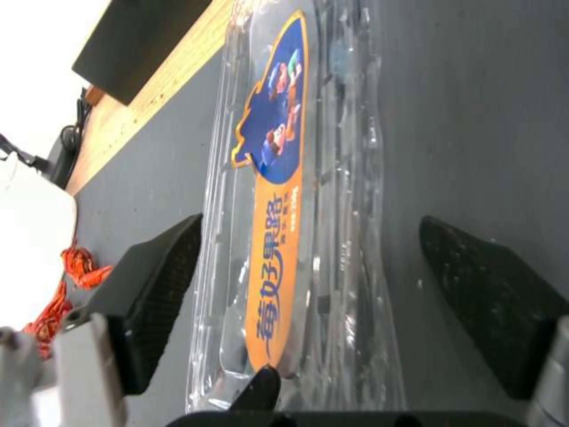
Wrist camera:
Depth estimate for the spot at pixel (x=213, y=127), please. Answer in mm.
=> approx. 239 mm
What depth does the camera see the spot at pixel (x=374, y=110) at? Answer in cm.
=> approx. 14.9 cm
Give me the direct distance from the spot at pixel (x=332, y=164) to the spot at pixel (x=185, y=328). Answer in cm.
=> approx. 13.1 cm
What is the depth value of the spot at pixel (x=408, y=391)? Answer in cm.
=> approx. 10.8 cm
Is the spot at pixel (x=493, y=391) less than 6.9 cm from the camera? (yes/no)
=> no
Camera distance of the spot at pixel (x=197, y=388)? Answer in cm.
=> approx. 17.1 cm
